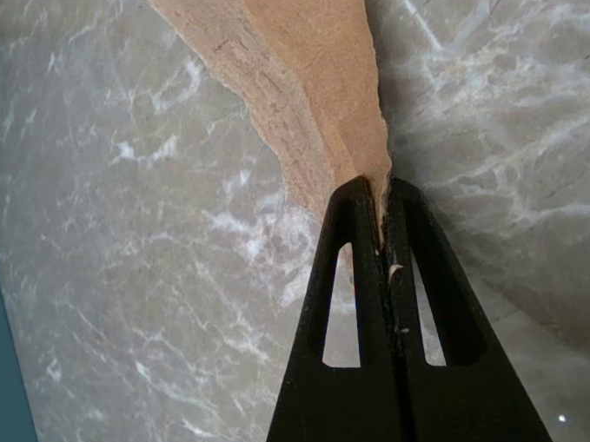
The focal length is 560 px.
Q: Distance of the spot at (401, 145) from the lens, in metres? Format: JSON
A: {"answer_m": 0.131}
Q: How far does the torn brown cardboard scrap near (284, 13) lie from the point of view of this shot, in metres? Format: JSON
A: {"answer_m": 0.134}
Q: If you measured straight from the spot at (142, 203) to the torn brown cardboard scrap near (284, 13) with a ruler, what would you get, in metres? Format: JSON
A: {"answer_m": 0.144}
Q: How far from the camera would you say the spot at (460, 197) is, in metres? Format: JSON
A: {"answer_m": 0.122}
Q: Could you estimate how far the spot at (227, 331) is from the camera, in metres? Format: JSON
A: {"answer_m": 0.212}
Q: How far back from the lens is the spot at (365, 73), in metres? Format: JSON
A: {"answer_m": 0.127}
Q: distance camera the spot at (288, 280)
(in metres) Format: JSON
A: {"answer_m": 0.176}
